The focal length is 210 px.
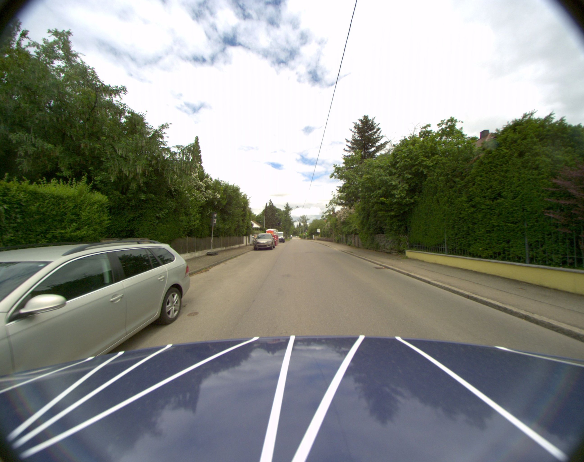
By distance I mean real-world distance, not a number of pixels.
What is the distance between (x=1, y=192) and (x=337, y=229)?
26.6 metres

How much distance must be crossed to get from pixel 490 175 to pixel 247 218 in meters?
21.3

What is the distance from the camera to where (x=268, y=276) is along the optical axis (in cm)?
794

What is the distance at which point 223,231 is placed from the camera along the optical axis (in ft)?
54.5

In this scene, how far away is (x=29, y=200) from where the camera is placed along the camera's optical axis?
4514 mm

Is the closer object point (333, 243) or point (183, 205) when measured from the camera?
point (183, 205)

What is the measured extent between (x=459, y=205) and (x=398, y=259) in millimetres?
4333

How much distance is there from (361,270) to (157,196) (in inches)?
362

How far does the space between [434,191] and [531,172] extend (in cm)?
358

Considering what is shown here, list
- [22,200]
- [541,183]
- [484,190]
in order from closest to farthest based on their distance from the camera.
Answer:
1. [22,200]
2. [541,183]
3. [484,190]

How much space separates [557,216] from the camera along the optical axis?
467 centimetres

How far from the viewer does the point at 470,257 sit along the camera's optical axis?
23.3ft

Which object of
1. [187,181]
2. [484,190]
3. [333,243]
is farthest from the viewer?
[333,243]

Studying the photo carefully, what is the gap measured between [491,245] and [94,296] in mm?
9205

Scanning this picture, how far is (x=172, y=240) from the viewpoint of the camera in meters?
9.66

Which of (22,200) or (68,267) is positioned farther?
(22,200)

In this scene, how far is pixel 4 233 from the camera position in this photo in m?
4.16

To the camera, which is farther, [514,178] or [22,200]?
[514,178]

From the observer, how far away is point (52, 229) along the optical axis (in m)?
4.94

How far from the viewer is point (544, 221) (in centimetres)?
491

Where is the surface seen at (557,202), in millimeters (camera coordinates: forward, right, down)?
(4768, 6137, -728)

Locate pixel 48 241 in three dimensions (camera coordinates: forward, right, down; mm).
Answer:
(4827, -5758, 185)

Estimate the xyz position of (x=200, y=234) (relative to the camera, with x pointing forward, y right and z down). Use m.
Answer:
(12.69, -5.76, 0.06)
